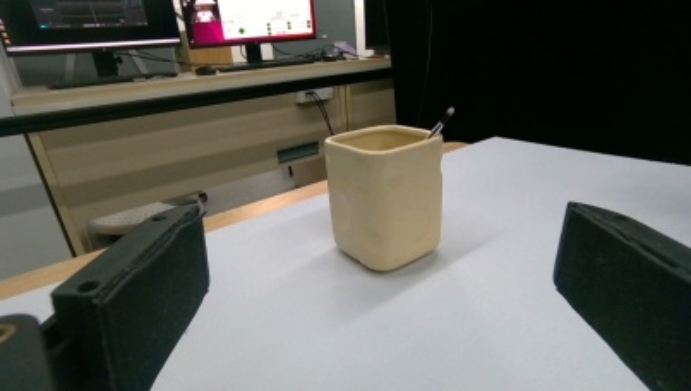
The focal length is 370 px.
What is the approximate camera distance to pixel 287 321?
272mm

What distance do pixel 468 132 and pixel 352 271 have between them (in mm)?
1530

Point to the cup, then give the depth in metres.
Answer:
[384,196], 0.287 metres

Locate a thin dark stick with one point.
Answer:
[441,122]

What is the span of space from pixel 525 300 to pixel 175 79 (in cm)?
136.5

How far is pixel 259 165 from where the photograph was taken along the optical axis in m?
1.588

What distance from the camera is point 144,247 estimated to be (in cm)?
7.0

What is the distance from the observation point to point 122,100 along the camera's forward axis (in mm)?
1162

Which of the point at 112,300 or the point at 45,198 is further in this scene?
the point at 45,198

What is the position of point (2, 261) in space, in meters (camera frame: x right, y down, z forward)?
(-1.039, 0.200, 1.106)

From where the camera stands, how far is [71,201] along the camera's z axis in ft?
3.969

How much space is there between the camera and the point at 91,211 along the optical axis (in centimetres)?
125.8

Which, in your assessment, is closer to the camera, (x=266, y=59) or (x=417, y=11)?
(x=417, y=11)

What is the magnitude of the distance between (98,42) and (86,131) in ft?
1.603

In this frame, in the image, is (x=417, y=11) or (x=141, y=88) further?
(x=417, y=11)

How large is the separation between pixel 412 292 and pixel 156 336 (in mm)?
246

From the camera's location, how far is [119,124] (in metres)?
1.231

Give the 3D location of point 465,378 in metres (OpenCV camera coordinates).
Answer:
(0.069, 0.106, 0.215)

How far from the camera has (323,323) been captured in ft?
0.879
